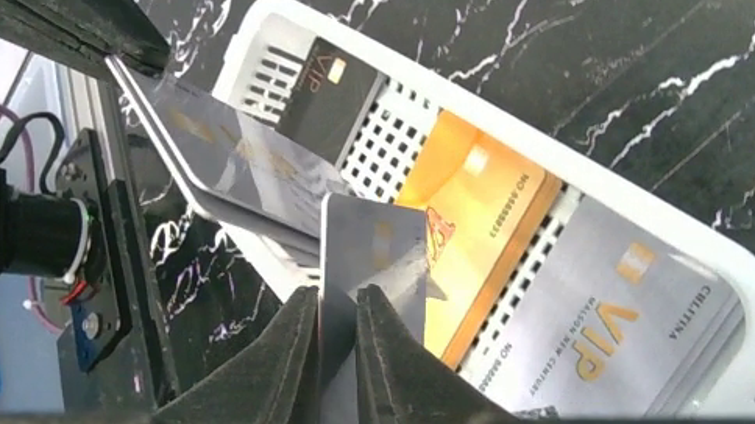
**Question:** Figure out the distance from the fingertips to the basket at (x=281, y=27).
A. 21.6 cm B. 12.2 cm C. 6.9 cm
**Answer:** A

